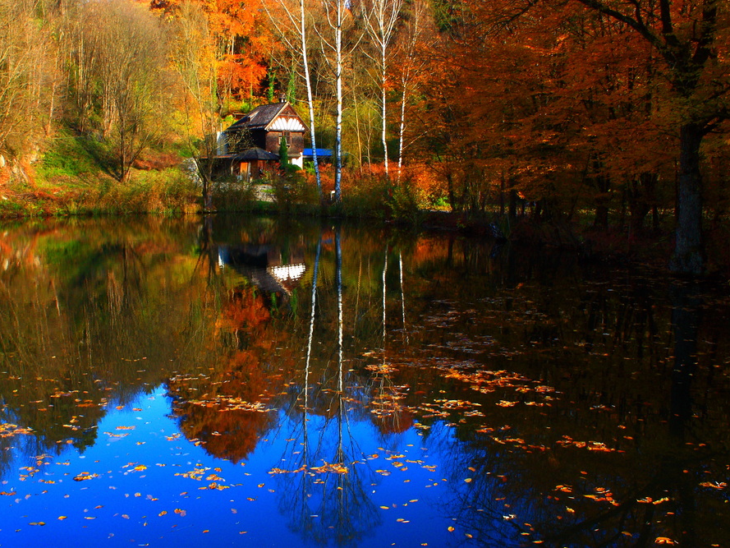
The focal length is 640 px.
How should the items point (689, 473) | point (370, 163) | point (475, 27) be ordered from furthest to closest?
point (370, 163) > point (475, 27) > point (689, 473)

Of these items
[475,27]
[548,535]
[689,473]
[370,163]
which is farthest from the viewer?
[370,163]

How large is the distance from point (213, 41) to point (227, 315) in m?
49.3

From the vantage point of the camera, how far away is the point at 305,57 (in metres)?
32.1

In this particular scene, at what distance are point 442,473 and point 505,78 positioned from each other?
17.7 metres

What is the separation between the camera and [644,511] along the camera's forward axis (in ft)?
16.1

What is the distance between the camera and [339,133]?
33.3m

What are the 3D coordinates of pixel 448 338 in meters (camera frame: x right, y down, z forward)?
(1.33, 1.03, 10.04)

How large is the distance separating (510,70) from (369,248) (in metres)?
7.68

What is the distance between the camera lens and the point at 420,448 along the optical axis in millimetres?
6044

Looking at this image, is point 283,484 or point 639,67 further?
point 639,67

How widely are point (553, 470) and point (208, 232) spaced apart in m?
25.1

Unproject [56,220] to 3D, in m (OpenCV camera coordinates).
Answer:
(-16.05, -2.78, 33.41)

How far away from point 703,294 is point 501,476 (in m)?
10.2

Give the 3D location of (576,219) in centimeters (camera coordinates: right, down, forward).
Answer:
(851, -218, 2531)

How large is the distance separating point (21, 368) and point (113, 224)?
25.1 m

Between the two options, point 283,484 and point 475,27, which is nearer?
point 283,484

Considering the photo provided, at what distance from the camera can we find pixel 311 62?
5355cm

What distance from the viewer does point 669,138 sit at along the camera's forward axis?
51.6ft

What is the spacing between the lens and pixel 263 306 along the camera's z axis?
41.7 feet

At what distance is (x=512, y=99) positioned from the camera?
837 inches

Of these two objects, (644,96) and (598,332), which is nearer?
(598,332)

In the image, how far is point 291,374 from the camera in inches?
325
